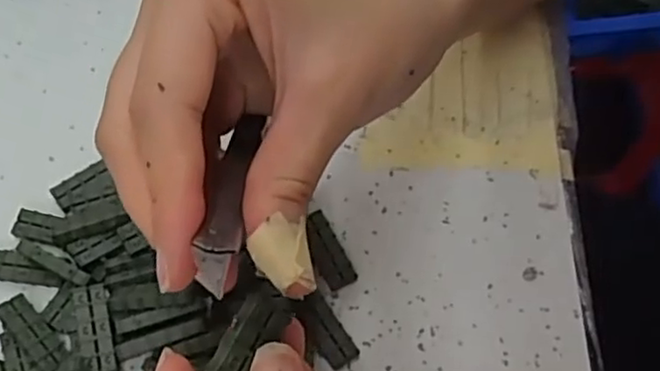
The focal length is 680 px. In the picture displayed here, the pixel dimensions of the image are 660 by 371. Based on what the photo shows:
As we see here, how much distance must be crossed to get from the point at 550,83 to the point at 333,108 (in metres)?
0.17

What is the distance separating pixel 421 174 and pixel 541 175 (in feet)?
0.16

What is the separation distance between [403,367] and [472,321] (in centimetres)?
3.2

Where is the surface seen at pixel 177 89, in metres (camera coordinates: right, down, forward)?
(-0.034, -0.022, 0.153)

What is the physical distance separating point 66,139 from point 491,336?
19.4 cm

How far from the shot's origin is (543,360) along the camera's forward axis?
0.833 feet

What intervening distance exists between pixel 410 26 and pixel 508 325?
131mm

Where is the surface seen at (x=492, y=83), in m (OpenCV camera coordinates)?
(0.071, -0.044, 0.301)

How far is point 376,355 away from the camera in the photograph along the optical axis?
254mm

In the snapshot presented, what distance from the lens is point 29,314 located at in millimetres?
247

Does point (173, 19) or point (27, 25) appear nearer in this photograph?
point (173, 19)

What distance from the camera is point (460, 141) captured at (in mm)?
293

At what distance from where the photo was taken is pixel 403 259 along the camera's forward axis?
10.62 inches

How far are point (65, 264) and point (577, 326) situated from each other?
0.636ft

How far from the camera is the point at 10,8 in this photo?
31.9 centimetres

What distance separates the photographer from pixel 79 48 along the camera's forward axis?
310mm

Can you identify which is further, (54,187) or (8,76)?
(8,76)

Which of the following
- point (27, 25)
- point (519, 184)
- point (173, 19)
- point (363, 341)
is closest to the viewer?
point (173, 19)

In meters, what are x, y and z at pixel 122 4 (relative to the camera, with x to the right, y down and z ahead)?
(-0.098, -0.085, 0.319)

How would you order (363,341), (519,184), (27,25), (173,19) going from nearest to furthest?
1. (173,19)
2. (363,341)
3. (519,184)
4. (27,25)

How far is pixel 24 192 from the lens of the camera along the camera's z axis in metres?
0.28

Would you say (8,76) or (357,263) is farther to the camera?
(8,76)

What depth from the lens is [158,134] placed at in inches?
5.98
